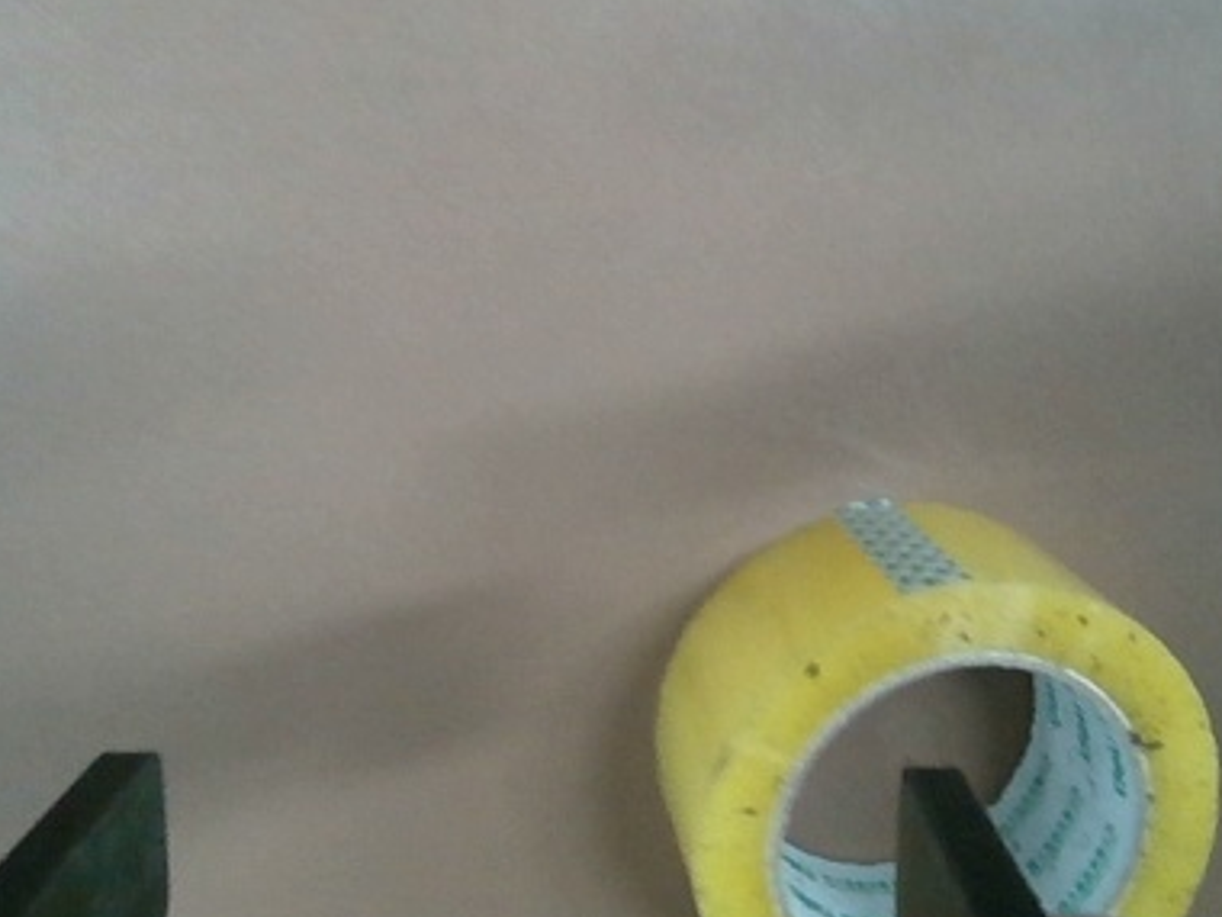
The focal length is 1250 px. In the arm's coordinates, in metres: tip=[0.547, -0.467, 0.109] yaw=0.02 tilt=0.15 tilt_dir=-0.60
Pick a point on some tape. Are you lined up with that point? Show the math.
Tape: pixel (789, 664)
Going straight down, the gripper lands at: (500, 556)
Offset right in the picture ≈ 0.053 m
Offset up in the picture ≈ -0.010 m
Picture right, in the arm's axes = (cos(yaw), sin(yaw)) = (cos(0.02), sin(0.02)) = (1.000, 0.020)
Picture up, in the arm's axes = (-sin(yaw), cos(yaw)) = (-0.020, 1.000)
Move = offset right * picture right + offset up * picture up = 0.053 * (1.000, 0.020) + (-0.010) * (-0.020, 1.000) = (0.053, -0.009) m
Goal = tip + move = (0.547, -0.467) + (0.053, -0.009) = (0.600, -0.476) m
Length of the move = sqrt(0.053^2 + (-0.009)^2) = 0.054 m
Lined up (within 0.02 m)? 0.054 >= 0.02, so no
